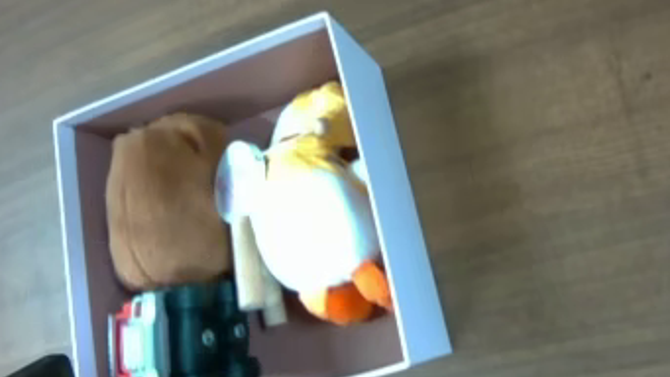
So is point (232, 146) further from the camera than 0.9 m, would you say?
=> no
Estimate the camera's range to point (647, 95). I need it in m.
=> 0.357 m
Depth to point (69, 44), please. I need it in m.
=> 0.540 m
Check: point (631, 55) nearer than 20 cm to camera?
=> no
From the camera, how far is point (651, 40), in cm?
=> 36.1 cm
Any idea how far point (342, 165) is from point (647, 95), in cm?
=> 18.5 cm
